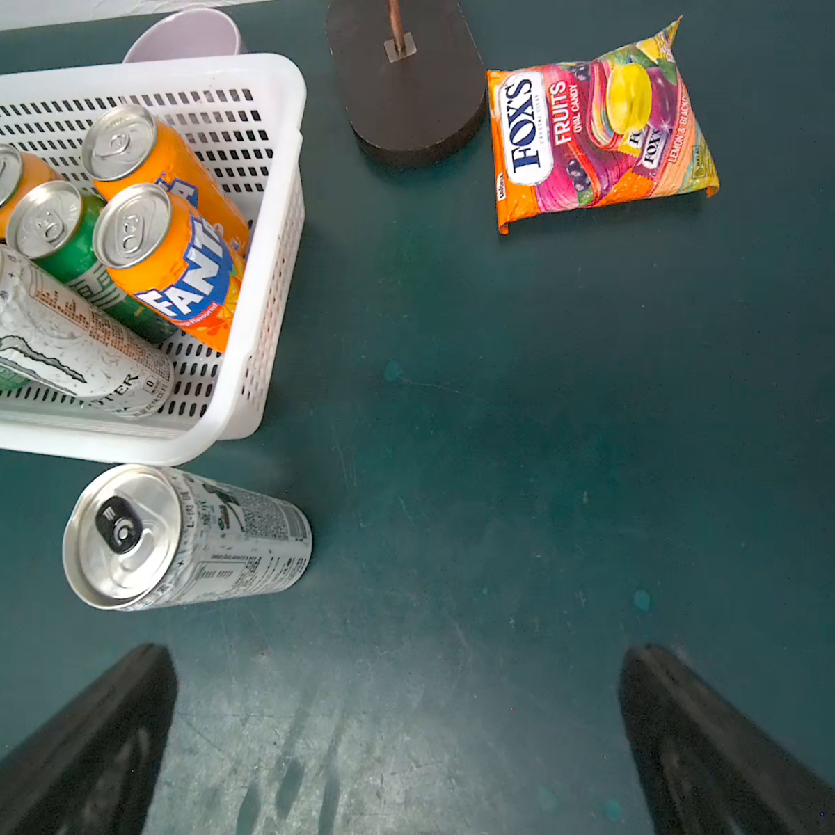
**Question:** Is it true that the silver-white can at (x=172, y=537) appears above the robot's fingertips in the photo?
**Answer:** Yes.

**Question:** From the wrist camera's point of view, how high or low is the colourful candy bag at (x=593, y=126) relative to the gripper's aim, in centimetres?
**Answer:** The colourful candy bag is 10.8 centimeters up.

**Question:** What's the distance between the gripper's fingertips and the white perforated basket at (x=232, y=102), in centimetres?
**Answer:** About 37.9 centimeters straight-line.

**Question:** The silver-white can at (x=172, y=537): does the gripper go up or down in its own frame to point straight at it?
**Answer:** To aim directly at the silver-white can at (x=172, y=537), the end effector must shift, in its own frame, down.

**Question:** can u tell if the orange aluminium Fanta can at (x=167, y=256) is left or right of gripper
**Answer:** The answer is left.

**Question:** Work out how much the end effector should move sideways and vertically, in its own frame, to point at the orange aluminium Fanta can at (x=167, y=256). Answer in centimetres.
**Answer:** It's 13.3 centimeters to the left and 4.0 centimeters up.

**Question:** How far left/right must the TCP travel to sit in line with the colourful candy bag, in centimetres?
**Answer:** Approximately 15.0 centimeters to the right.

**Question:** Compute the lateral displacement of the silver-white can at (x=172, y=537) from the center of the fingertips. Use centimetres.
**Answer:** Looks like 9.0 centimeters to the left.

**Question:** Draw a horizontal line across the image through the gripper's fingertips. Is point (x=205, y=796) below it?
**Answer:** Yes.

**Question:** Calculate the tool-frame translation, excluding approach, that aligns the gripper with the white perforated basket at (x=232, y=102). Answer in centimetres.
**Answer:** Aligning the claw with the white perforated basket at (x=232, y=102) in the tool frame takes 11.8 centimeters to the left and 12.3 centimeters up.

